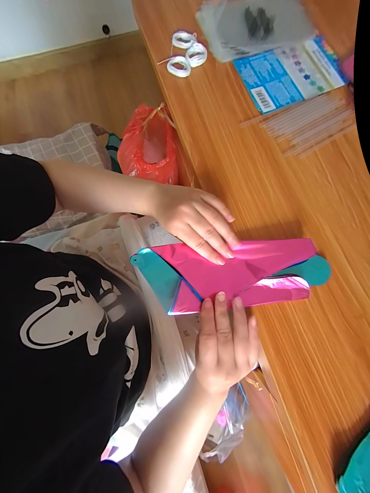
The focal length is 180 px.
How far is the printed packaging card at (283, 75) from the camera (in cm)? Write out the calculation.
Endpoints: (246, 88), (336, 56)
Real size ~ 17.0 cm
Size in pixels = sqrt((336 - 246)**2 + (88 - 56)**2) = 96 px
Distance = focal length * real size / size in pixels = 180 * 17.0 / 96 = 31.9 cm
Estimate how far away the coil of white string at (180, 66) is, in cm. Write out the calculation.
Endpoints: (166, 66), (190, 66)
Real size ~ 4.3 cm
Size in pixels = 190 - 166 = 24 px
Distance = focal length * real size / size in pixels = 180 * 4.3 / 24 = 32.2 cm
